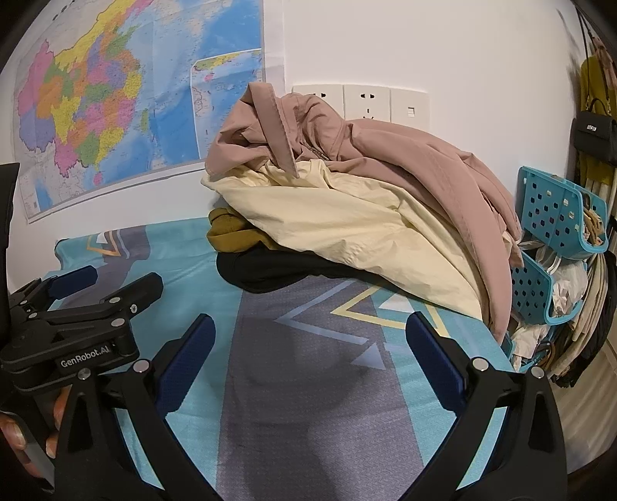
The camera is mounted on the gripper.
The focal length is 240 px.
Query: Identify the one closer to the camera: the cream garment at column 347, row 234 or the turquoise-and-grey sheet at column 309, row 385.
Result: The turquoise-and-grey sheet.
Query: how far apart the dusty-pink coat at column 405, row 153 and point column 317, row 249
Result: 6.0 inches.
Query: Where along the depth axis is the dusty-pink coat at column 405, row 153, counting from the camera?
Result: 9.5 inches.
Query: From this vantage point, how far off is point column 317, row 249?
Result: 10.7 inches.
